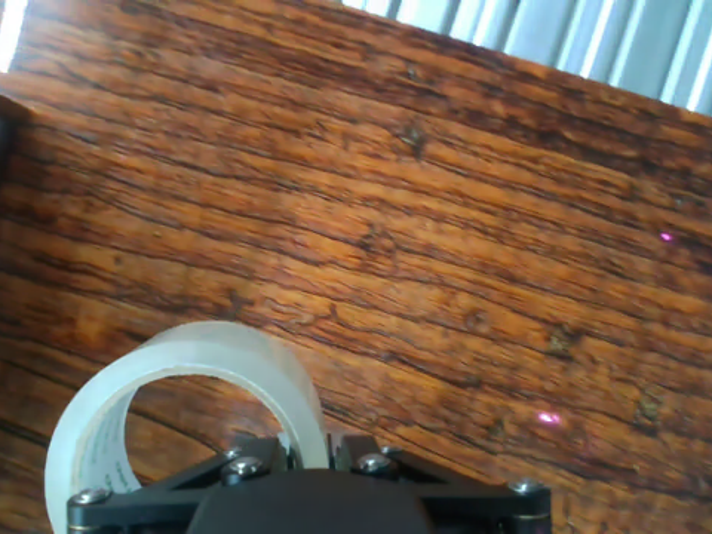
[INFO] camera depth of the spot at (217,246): 473mm
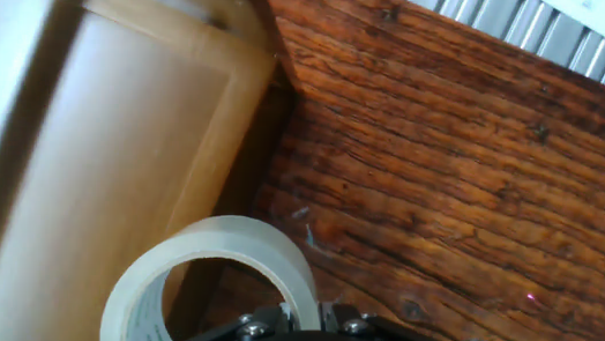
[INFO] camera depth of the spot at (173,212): 332mm
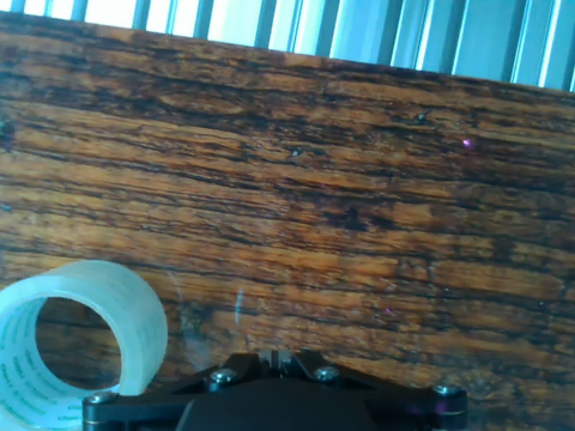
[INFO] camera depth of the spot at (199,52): 352mm
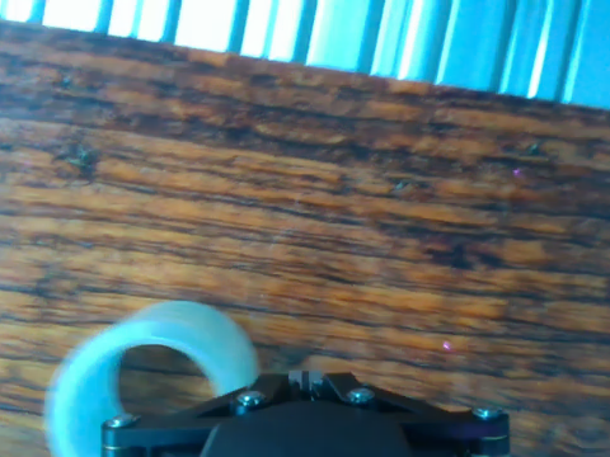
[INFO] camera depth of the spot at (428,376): 356mm
